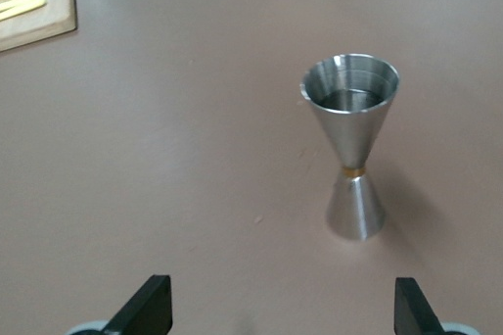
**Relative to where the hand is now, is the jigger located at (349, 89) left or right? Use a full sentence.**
For alignment with the jigger, the direction of travel is right.

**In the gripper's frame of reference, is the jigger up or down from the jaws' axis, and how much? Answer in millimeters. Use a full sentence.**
The gripper's vertical error to the jigger, expressed in its own frame, is 86 millimetres up.

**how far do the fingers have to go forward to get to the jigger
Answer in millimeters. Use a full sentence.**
The forward offset of the jigger from the gripper's fingertips along the gripper's axis is 66 millimetres.

